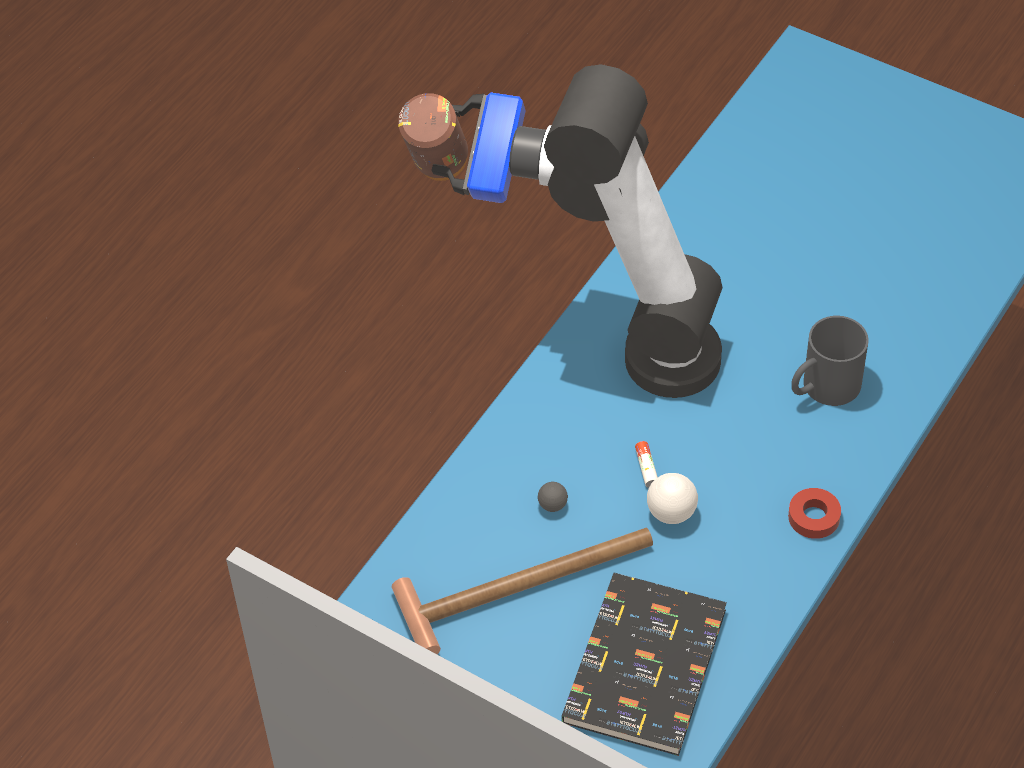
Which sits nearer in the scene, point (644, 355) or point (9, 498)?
point (644, 355)

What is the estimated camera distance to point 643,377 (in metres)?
3.082

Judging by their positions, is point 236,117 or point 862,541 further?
point 236,117

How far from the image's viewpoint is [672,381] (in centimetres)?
307.1

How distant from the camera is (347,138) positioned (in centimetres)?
454.1

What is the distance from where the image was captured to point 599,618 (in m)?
2.863

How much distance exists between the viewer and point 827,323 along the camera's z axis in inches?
120.44

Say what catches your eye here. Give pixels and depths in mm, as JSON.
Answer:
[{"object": "battery", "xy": [646, 462], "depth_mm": 3010}]

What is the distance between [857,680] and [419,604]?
3.715 feet

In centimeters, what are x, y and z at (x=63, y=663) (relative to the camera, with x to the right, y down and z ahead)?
(-75.6, 47.1, 381.1)

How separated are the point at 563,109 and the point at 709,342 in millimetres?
476

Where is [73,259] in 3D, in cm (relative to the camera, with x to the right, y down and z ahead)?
(-84.6, -24.0, 436.3)

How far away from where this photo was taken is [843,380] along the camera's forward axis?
3.038m

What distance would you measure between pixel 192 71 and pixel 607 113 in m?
2.081

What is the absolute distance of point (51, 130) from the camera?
4.577 m

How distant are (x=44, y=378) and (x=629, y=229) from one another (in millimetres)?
1656

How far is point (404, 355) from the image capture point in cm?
419.7

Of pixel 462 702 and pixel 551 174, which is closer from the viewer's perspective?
pixel 462 702
